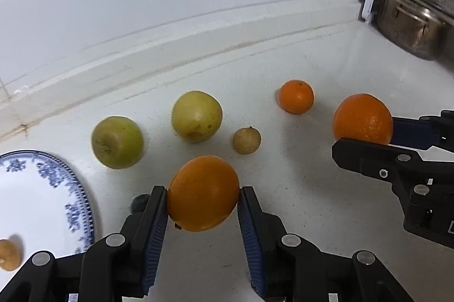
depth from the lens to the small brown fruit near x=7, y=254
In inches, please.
5.7 inches, roughly.

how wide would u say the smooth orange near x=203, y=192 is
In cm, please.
Close to 3.2 centimeters.

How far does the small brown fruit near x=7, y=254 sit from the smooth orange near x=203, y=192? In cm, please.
~18.4 centimeters

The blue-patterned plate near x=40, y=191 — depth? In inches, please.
About 8.1 inches from the camera.

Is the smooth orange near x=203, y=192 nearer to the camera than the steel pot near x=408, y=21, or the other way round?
The smooth orange is in front.

